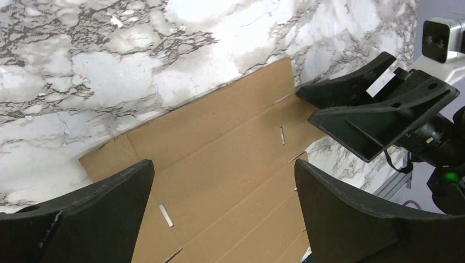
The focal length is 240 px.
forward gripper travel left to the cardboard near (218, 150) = 7.2 cm.
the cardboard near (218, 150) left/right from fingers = Left: 1.0 cm.
